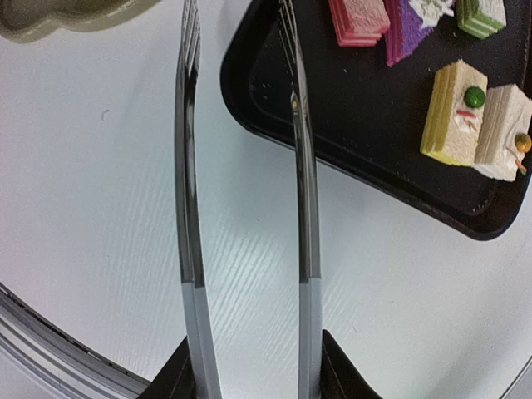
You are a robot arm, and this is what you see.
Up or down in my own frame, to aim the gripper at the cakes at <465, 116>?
up

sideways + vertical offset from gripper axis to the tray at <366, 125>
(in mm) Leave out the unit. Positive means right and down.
[74, -54]

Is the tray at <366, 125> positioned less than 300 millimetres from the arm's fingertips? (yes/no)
yes

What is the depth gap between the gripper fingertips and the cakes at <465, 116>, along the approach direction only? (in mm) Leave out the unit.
83

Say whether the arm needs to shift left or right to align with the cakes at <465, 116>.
right

